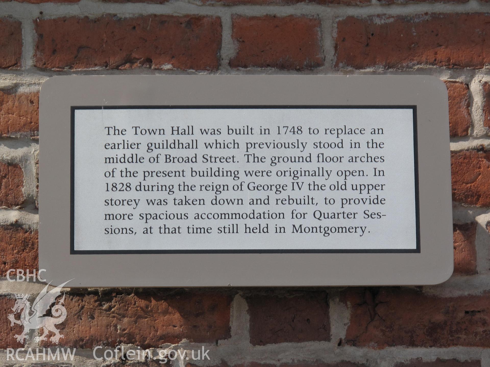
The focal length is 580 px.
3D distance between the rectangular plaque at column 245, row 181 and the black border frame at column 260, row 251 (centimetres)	8.7
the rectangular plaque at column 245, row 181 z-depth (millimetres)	714
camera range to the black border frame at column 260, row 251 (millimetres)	708
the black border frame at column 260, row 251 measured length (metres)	0.424
